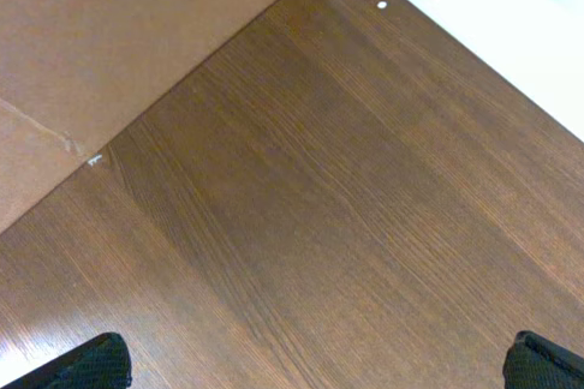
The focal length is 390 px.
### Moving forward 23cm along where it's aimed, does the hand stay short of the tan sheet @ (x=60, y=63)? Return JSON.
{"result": true}

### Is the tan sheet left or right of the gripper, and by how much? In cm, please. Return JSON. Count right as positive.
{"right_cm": -26.6}

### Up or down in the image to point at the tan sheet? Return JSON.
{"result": "up"}

